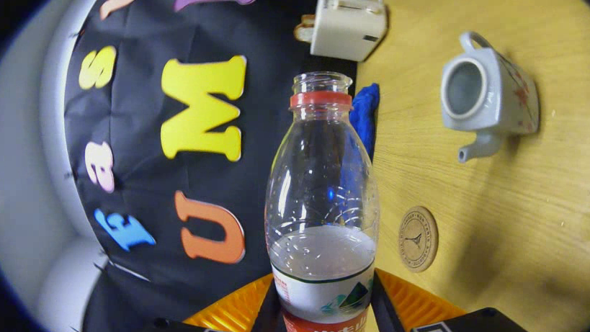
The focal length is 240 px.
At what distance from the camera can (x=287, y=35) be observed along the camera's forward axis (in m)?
0.545

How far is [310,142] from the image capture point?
3.97 inches

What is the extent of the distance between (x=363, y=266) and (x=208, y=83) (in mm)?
649

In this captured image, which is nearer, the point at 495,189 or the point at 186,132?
the point at 495,189

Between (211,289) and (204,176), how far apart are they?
50.2 cm

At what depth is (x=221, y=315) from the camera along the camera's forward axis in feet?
0.268

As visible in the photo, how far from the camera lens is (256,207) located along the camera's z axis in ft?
2.073

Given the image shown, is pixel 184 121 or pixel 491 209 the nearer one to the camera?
pixel 491 209

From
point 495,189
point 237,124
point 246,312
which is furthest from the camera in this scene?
point 237,124

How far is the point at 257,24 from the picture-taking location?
54.0 cm

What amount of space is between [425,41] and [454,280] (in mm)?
331

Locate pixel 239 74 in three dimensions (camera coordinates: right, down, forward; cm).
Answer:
(-15.8, -28.3, 57.4)

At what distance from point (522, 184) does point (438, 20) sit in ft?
0.811

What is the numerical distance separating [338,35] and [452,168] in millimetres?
361

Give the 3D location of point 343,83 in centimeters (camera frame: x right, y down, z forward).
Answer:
(2.3, -4.7, 10.7)

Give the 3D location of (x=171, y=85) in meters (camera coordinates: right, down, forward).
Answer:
(-0.385, -0.280, 0.592)

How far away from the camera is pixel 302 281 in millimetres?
94

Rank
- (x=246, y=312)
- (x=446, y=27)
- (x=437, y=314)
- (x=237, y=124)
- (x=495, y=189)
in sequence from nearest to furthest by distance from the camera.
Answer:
(x=437, y=314) < (x=246, y=312) < (x=495, y=189) < (x=446, y=27) < (x=237, y=124)

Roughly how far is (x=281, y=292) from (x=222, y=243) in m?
0.647

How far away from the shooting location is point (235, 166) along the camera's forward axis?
0.621 m

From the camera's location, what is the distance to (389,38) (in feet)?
1.137

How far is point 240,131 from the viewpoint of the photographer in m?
0.603
